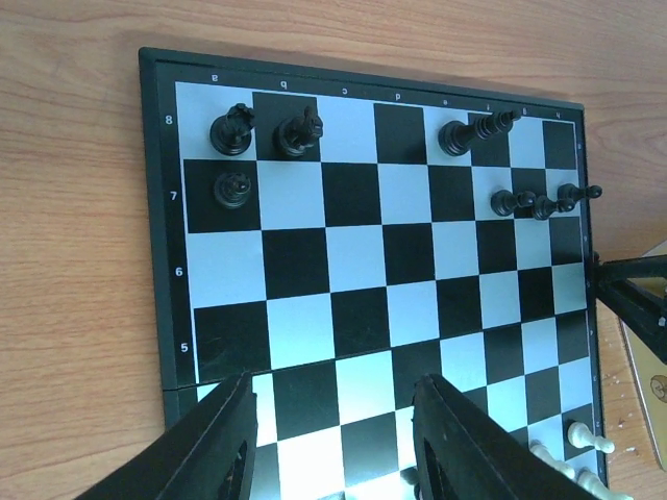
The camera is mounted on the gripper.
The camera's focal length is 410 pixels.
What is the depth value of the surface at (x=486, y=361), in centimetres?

~23.6 cm

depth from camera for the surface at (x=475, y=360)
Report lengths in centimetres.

~23.3 cm

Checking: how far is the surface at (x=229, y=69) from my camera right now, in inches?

~7.1 in

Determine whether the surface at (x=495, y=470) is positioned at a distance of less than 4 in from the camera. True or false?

true

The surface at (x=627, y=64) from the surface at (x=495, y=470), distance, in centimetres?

~39.6 cm

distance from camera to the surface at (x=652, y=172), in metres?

~0.340 m

